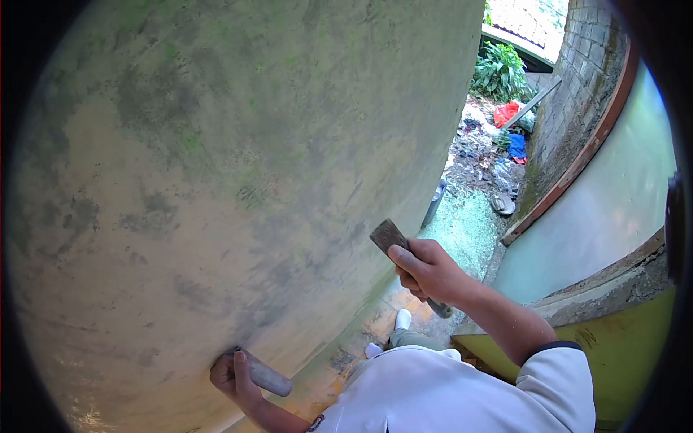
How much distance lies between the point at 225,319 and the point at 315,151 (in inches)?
7.83

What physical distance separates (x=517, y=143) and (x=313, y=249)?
2658mm

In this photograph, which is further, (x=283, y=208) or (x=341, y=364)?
(x=341, y=364)

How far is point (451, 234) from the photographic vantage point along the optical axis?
5.243ft

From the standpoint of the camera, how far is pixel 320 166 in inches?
7.02

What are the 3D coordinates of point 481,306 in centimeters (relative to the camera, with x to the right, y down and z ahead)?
(17.8, 10.4, 23.5)

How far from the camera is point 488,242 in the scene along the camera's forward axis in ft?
5.02

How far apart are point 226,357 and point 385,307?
1308mm

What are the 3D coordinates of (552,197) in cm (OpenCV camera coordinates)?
(115.5, -16.4, 81.3)

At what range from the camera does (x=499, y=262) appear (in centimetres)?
141.1

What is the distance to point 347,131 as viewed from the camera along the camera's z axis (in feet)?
0.57

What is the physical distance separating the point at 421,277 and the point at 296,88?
0.24 m

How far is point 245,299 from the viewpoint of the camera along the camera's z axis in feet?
0.70

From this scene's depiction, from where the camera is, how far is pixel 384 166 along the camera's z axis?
0.27 metres

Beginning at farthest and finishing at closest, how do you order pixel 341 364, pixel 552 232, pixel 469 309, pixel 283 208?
pixel 341 364 → pixel 552 232 → pixel 469 309 → pixel 283 208

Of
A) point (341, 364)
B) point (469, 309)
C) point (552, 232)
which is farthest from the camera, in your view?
point (341, 364)

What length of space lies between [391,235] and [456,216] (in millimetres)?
1656

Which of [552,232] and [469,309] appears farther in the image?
[552,232]

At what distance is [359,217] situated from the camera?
0.32 m

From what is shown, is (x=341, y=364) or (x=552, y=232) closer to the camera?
(x=552, y=232)

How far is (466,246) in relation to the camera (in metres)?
1.55

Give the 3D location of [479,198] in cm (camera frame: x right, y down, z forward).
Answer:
(122.5, -26.4, 172.9)

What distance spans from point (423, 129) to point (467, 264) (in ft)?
4.93
